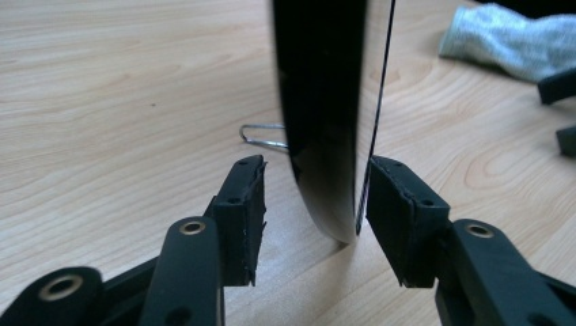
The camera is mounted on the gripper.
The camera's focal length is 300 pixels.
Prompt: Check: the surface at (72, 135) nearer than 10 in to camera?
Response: Yes.

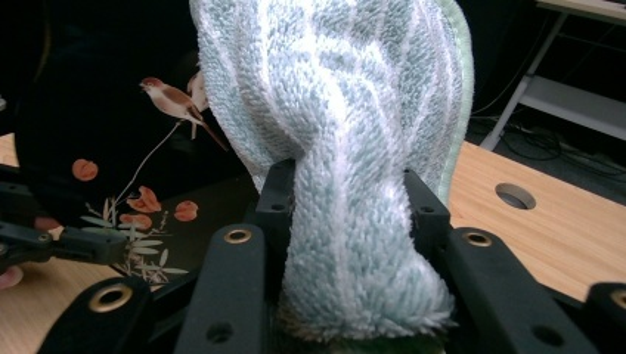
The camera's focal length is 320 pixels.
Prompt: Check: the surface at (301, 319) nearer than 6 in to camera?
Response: Yes.

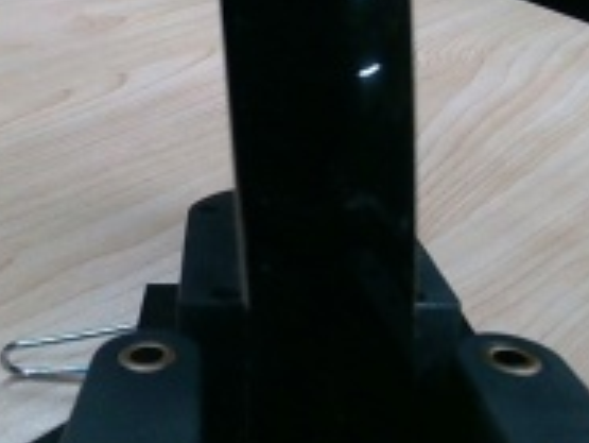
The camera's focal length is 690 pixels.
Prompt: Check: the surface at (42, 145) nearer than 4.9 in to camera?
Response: No.

